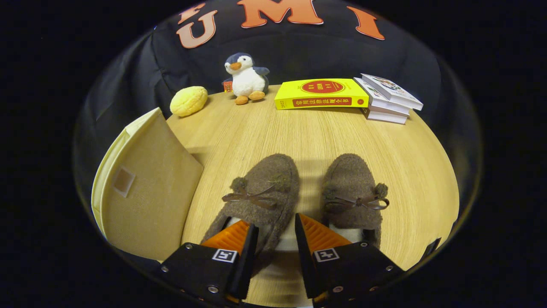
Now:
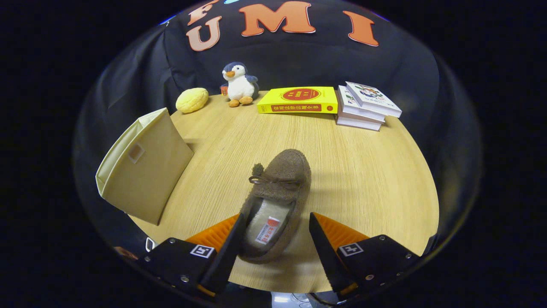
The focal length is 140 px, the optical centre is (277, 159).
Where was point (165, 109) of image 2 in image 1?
[157, 110]
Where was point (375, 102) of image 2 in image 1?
[400, 95]
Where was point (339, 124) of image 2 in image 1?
[369, 118]
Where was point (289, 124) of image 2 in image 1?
[319, 121]
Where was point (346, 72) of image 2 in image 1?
[357, 65]
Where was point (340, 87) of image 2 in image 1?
[357, 79]
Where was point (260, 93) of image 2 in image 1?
[270, 88]
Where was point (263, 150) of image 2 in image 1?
[300, 155]
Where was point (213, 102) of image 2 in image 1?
[214, 101]
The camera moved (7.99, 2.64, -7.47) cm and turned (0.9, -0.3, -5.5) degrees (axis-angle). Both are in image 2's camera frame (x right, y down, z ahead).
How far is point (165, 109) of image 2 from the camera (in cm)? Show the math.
In image 1: (157, 110)
Lens distortion: too large to triangulate
Depth ≈ 21.8 cm
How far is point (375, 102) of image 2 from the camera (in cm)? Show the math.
In image 1: (400, 95)
Lens distortion: too large to triangulate
Depth ≈ 32.0 cm
